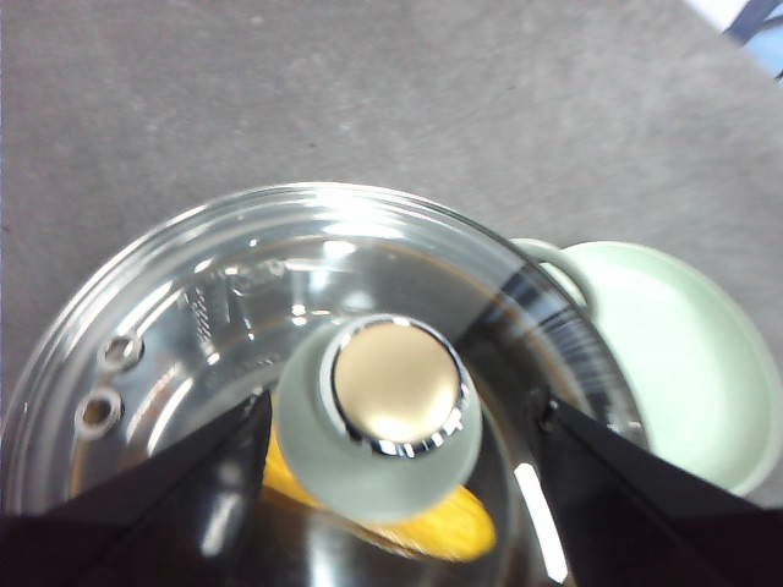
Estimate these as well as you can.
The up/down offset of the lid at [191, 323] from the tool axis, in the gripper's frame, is 2.9cm down.
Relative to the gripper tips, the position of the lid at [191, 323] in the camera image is higher.
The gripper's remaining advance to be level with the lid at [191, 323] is 11.7cm.
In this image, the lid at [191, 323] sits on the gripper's left.
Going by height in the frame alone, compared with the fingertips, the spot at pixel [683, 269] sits higher.
